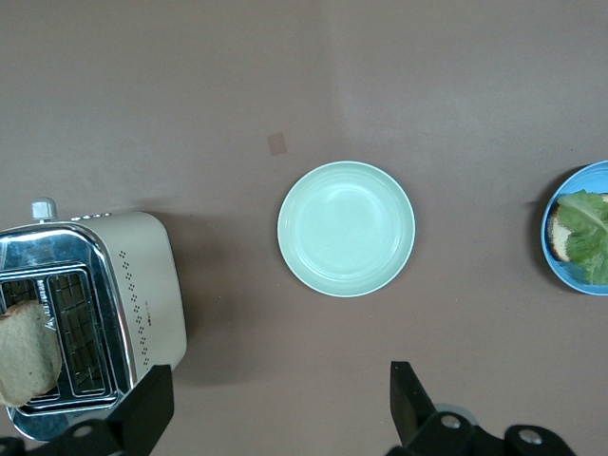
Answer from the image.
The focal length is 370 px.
width of the mint-green plate at column 347, row 225, in millimetres? I'd estimate 199 millimetres.
